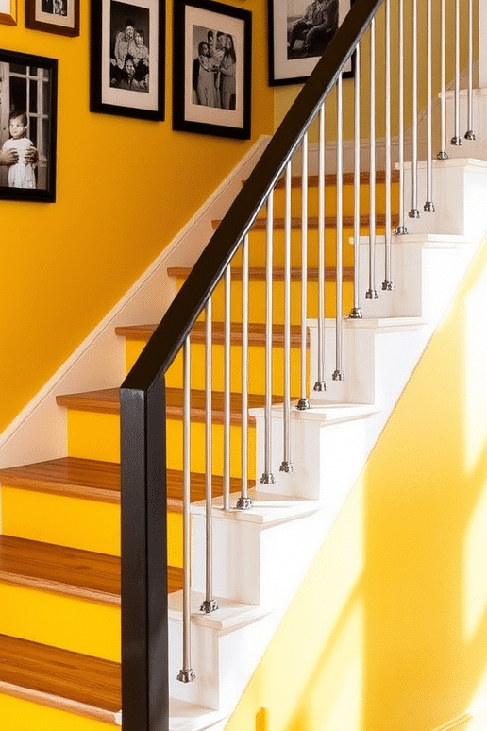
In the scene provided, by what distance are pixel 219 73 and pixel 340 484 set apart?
7.69 ft

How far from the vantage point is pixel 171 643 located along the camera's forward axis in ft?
8.98

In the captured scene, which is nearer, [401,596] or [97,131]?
[401,596]

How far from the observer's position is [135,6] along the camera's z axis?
427 centimetres

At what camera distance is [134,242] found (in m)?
4.37

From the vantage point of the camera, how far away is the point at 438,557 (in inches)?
133

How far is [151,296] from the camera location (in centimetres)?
441

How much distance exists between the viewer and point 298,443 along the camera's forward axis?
9.65 feet

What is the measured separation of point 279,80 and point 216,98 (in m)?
0.40

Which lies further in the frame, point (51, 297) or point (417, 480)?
point (51, 297)

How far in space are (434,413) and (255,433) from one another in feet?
1.66

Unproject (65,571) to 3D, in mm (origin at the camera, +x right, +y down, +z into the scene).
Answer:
(-490, 566, 3327)

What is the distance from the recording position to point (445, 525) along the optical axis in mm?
3403

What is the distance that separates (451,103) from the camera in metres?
3.59

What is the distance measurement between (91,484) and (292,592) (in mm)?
958

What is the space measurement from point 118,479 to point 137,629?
129 centimetres

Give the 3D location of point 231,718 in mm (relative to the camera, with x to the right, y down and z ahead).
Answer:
(-25, 766, 2648)

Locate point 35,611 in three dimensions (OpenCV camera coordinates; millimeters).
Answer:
(-567, 667, 3299)

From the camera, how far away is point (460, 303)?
3402 mm

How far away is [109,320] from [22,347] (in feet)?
1.39

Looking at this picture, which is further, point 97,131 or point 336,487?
point 97,131
